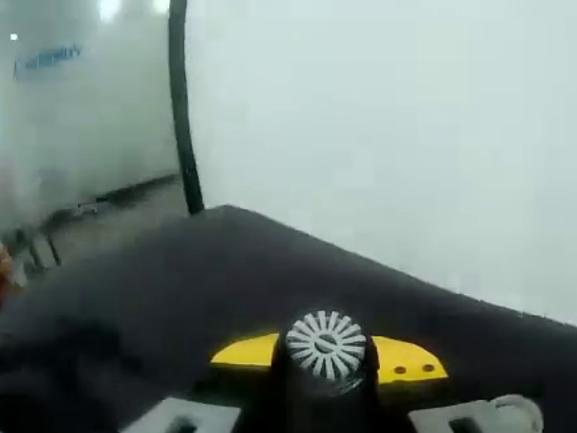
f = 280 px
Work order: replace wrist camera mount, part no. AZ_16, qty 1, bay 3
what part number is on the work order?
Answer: The part number is AZ_16.
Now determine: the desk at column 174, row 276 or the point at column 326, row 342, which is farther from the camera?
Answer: The desk is the more distant one.
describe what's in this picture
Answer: A blurry gripper view over a dark surface, with yellow pieces around a round ribbed cap, a large white panel behind and part of a room at the left.
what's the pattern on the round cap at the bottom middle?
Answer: white radial spokes
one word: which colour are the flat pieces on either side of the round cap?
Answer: Yellow
